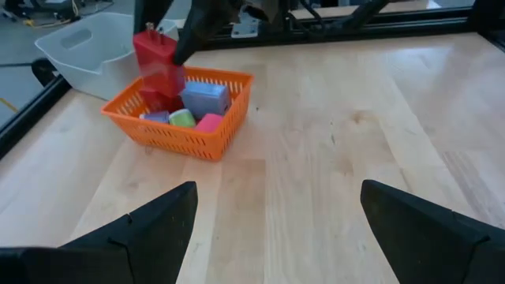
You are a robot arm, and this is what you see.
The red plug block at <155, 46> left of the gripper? yes
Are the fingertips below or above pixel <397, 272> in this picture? In the picture, the fingertips are above pixel <397, 272>.
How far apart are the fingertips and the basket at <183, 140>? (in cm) Something like 19.4 cm.
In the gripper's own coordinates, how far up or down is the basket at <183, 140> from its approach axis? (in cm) Move 3.6 cm down.
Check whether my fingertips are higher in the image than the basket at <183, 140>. No.
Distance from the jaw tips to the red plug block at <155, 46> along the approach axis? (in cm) 17.4 cm.
